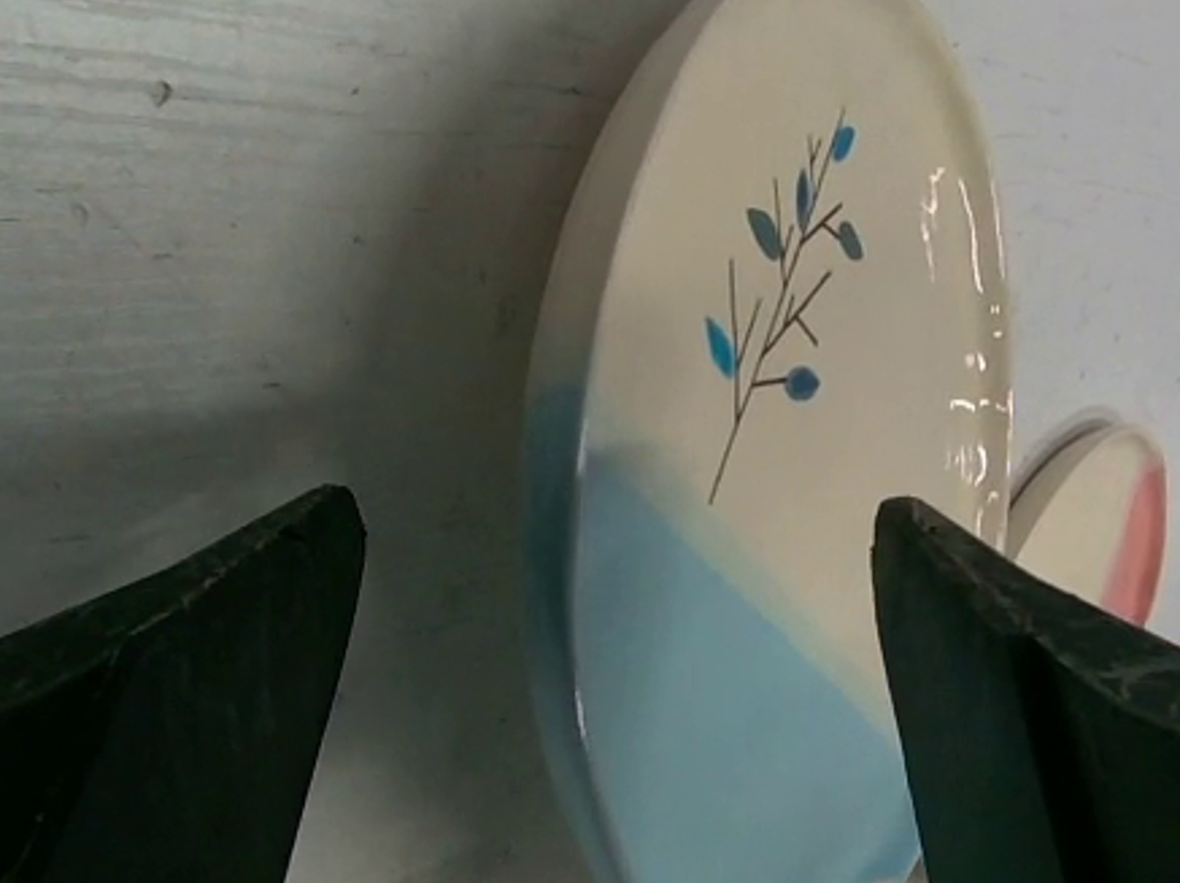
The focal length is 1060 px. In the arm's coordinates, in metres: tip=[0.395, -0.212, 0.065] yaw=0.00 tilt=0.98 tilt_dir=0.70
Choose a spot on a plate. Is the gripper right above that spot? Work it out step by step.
Plate: at (768, 352)
Where the gripper would land: (565, 497)
Error right in the image: about 0.084 m
Error up in the image: about 0.000 m
Image right, in the arm's axes = (cos(yaw), sin(yaw)) = (cos(0.00), sin(0.00)) = (1.000, 0.000)
Image up, in the arm's axes = (-sin(yaw), cos(yaw)) = (0.000, 1.000)
Move = error right * image right + error up * image up = 0.084 * (1.000, 0.000) + 0.000 * (0.000, 1.000) = (0.084, 0.000) m
New position = tip + move = (0.395, -0.212) + (0.084, 0.000) = (0.479, -0.212) m
Distance to move = sqrt(0.084^2 + 0.000^2) = 0.084 m
Lined up (within 0.02 m)? 0.084 >= 0.02, so no
